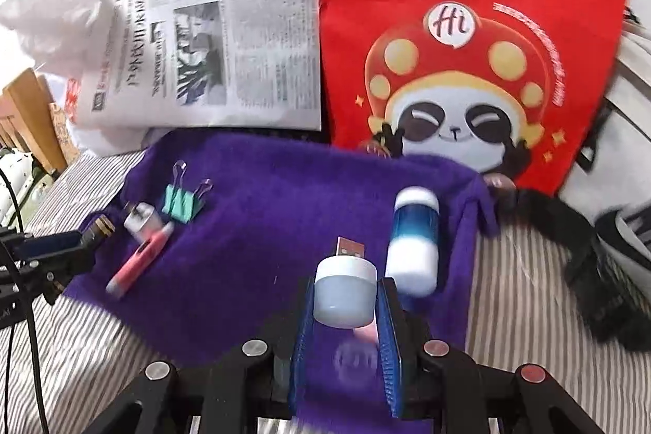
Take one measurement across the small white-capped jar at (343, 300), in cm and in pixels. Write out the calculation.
Real size ≈ 2.8 cm
Endpoints: (340, 329), (349, 254)
Apparent size = sqrt((349 - 340)^2 + (329 - 254)^2) = 76 px
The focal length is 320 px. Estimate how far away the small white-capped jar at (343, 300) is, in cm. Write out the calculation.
Distance from the camera = focal length * real size / apparent size = 320 * 2.8 / 76 = 11.8 cm
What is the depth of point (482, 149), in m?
0.250
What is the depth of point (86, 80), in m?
0.232
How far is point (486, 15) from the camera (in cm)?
17.6
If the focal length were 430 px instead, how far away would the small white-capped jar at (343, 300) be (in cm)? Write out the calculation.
Distance from the camera = focal length * real size / apparent size = 430 * 2.8 / 76 = 15.8 cm
